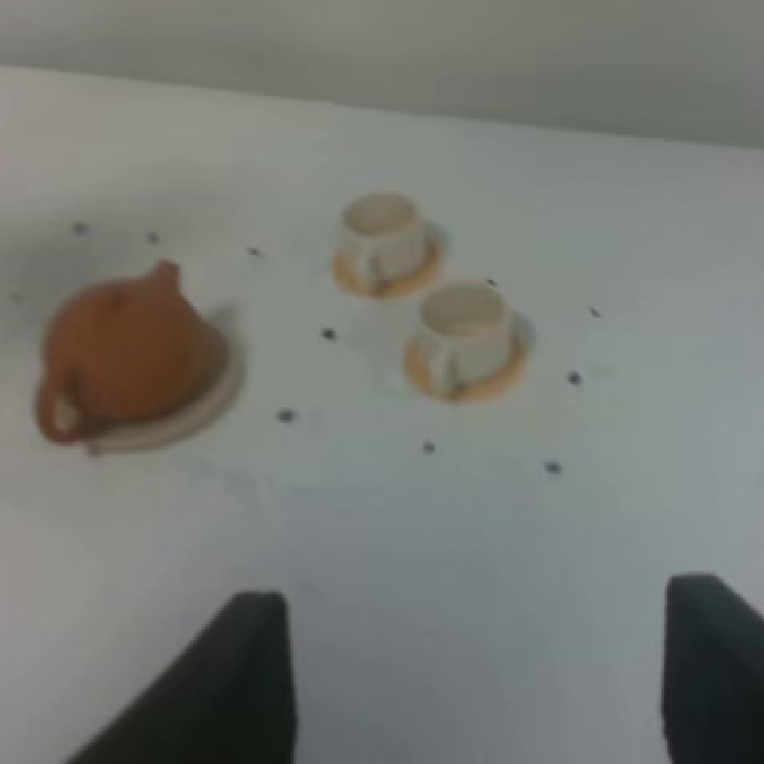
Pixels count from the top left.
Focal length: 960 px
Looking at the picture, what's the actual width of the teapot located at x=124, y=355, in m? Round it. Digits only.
0.10
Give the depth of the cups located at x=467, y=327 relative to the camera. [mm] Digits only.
580
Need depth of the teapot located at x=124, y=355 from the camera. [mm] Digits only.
521
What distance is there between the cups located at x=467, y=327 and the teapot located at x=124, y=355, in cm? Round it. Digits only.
20
